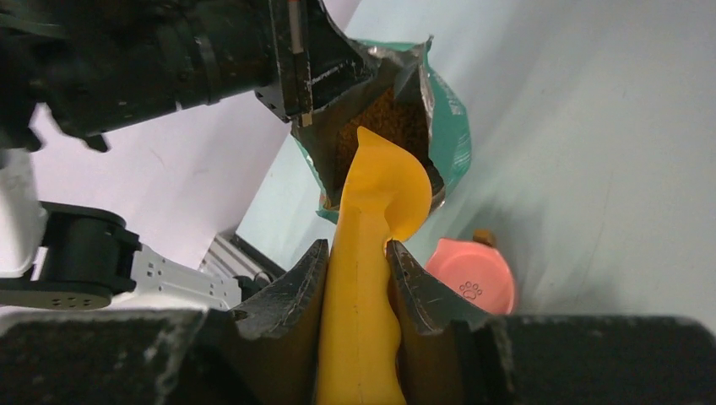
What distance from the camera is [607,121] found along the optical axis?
0.489 meters

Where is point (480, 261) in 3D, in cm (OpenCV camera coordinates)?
(16.2, 7.9, 49.4)

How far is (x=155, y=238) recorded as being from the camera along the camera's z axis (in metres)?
0.791

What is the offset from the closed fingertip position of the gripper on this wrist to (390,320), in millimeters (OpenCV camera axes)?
(9, 15, -48)

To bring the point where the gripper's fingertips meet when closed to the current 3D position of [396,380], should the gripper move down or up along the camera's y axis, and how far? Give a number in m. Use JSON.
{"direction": "down", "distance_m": 0.026}

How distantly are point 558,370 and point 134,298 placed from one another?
47.0 cm

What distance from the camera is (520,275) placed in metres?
0.484

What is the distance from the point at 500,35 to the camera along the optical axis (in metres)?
0.635

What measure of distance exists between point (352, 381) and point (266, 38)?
0.184 meters

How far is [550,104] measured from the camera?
542 millimetres

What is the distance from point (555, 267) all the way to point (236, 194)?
713mm

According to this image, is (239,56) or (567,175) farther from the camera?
(567,175)

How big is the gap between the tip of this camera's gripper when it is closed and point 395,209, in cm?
3.2

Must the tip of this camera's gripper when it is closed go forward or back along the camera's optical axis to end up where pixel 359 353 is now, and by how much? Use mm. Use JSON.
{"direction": "back", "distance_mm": 59}

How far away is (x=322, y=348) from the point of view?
0.094 metres

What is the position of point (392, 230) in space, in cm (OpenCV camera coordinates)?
(1.5, 1.2, 17.1)

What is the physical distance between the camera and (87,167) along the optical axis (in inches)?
25.81

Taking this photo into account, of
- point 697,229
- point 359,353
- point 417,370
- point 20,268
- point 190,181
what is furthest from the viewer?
point 190,181

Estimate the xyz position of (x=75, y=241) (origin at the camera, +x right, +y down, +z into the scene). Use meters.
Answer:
(-0.280, 0.037, 0.352)

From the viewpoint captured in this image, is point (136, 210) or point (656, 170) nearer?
point (656, 170)

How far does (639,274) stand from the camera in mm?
414

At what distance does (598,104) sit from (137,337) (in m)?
0.607

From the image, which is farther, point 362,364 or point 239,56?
point 239,56

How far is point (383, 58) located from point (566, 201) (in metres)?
0.346

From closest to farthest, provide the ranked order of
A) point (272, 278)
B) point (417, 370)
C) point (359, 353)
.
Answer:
point (417, 370)
point (359, 353)
point (272, 278)

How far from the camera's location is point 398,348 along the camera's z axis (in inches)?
3.75
